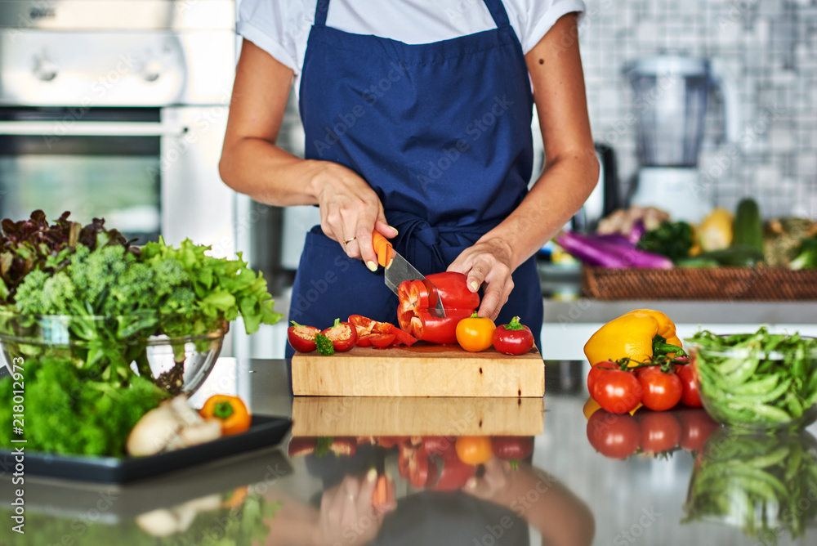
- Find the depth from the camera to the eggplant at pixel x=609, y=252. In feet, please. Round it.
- The distance between the camera and the eggplant at pixel x=609, y=252 comes out to 7 feet.
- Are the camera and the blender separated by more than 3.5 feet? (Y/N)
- Y
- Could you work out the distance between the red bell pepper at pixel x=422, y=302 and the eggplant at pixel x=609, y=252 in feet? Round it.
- The distance separating the red bell pepper at pixel x=422, y=302 and the eggplant at pixel x=609, y=252 is roughly 3 feet.
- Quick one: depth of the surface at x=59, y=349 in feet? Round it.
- By my estimate, the surface at x=59, y=349 is 4 feet from the camera.
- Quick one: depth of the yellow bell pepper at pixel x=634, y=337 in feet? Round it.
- By my estimate, the yellow bell pepper at pixel x=634, y=337 is 5 feet from the camera.
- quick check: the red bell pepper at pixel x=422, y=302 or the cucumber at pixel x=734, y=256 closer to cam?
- Measured from the camera, the closer of the red bell pepper at pixel x=422, y=302 and the cucumber at pixel x=734, y=256 is the red bell pepper.
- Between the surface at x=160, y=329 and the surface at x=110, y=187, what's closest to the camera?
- Weighing the surface at x=160, y=329 against the surface at x=110, y=187 for camera distance, the nearer is the surface at x=160, y=329.
